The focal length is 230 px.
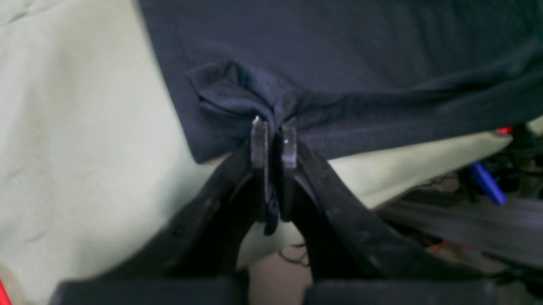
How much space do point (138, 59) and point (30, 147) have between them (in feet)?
0.31

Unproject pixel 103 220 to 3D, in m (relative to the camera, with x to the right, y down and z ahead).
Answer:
(-0.120, 0.046, 0.159)

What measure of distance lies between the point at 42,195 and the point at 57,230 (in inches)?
1.05

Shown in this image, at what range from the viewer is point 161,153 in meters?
0.17

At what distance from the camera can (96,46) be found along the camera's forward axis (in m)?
0.17

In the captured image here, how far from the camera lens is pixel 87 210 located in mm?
158

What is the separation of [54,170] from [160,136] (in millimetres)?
74

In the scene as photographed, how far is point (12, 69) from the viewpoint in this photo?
155 mm

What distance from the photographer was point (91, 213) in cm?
15.8

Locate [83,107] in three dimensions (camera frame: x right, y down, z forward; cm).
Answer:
(-13.8, -3.4, 16.4)

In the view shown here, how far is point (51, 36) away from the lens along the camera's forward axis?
161 mm

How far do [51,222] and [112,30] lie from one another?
0.14 m

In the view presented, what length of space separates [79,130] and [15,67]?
0.06 meters

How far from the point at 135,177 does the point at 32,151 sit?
7.0cm

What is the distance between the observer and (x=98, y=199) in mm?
160

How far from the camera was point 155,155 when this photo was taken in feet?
0.55

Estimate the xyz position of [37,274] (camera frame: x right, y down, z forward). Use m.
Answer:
(-0.156, 0.078, 0.147)

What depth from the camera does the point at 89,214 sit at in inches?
6.22
